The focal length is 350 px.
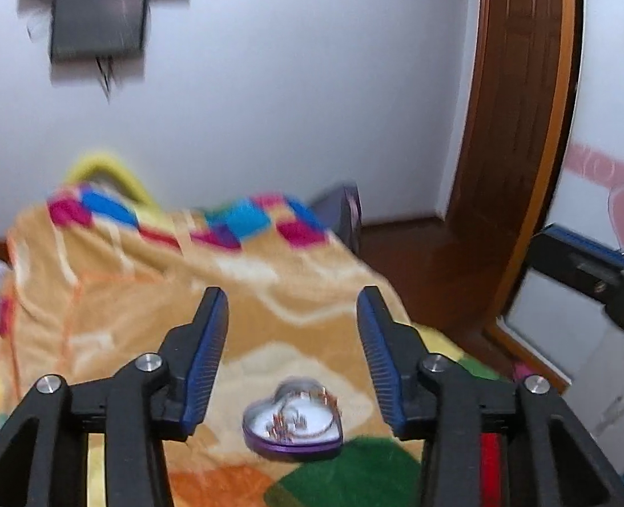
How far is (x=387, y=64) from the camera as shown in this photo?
5.448 feet

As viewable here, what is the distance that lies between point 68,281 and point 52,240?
0.101 metres

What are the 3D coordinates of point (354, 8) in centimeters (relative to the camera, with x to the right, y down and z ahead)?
(22.7, -119.5, 141.5)

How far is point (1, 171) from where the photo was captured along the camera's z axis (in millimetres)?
1047

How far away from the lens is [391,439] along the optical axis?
0.325 meters

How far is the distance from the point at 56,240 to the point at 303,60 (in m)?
1.345

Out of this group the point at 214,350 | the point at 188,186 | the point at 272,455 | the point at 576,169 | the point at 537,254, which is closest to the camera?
the point at 214,350

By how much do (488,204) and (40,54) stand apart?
2.478 metres

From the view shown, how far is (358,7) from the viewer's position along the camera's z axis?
1.426m

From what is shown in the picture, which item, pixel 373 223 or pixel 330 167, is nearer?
pixel 330 167

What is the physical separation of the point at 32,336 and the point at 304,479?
483 millimetres

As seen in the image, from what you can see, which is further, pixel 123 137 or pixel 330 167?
pixel 330 167

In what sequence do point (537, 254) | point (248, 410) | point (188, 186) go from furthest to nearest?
point (188, 186), point (248, 410), point (537, 254)

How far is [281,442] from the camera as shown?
30.2cm

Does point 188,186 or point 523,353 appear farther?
point 188,186

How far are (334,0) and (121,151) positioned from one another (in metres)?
1.223

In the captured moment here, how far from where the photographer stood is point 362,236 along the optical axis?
2156 millimetres

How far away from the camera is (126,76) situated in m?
1.146

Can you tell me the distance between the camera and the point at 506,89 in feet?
5.478

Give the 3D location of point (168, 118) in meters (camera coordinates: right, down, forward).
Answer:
(-0.611, -0.564, 1.324)

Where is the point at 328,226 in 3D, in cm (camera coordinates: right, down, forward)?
(7.8, -12.7, 165.1)

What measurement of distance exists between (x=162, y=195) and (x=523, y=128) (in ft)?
6.359

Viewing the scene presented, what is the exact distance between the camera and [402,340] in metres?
0.089
